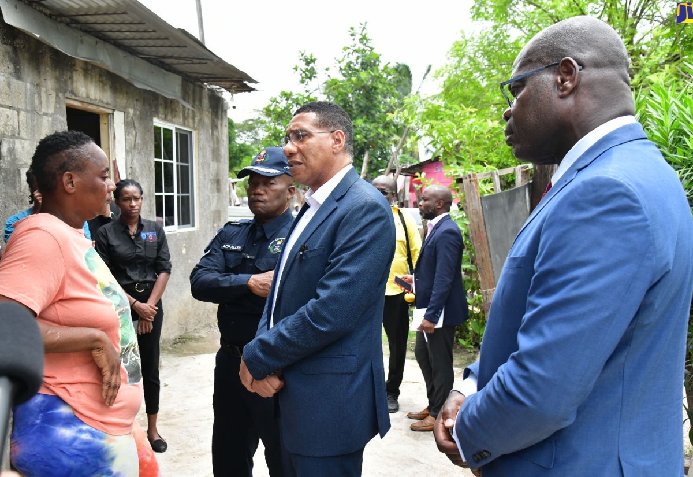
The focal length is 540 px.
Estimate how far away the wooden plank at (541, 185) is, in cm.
464.1
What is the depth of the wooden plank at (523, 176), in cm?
558.6
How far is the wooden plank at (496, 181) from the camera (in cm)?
595.5
